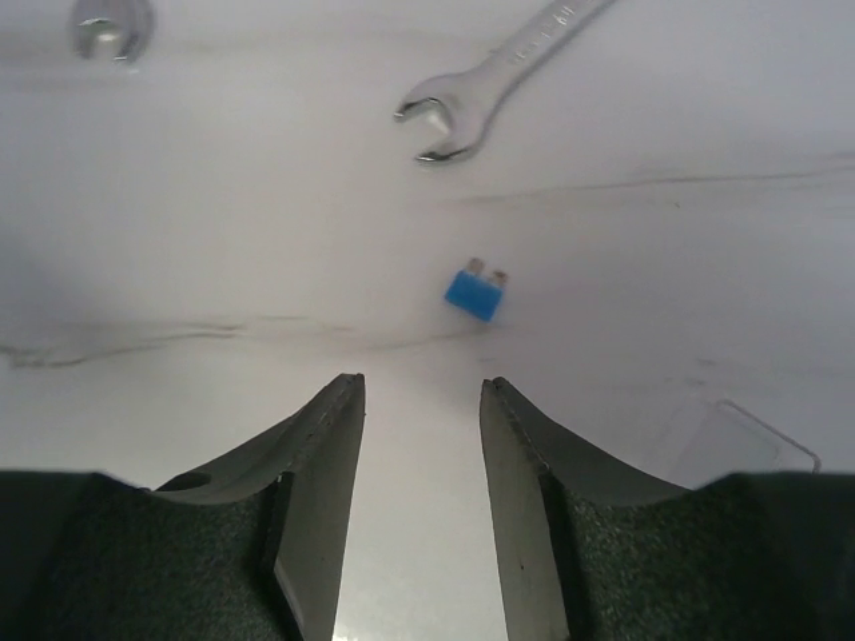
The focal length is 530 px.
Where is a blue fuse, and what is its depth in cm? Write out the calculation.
Pixel: (473, 293)
Endpoints: (456, 276), (499, 299)
Size in the image = √((499 − 456)² + (299 − 276)²) = 49 px
Actual size ≈ 1.8 cm
Distance = focal length × actual size ÷ size in the image = 530 × 1.8 ÷ 49 = 19.5 cm
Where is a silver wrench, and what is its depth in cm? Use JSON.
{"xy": [468, 99], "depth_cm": 19.6}
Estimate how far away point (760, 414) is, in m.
0.184
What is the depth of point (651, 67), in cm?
19.5
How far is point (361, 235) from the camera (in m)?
0.200
